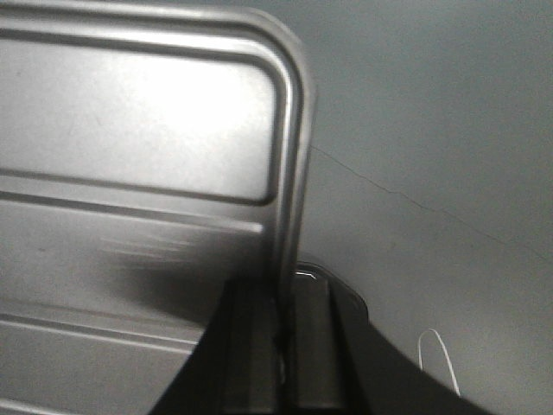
How far off is pixel <289, 68> from whoever took this picture?
99 millimeters
From the camera, how far is pixel <427, 291>?
966 millimeters
Does the camera see pixel <45, 231> at a greater distance than pixel <25, 399>? Answer yes or no.
no
Depth estimate for pixel <202, 133>, please.
108 millimeters
How far off is pixel <289, 68> from pixel <543, 159>?
1015 millimeters
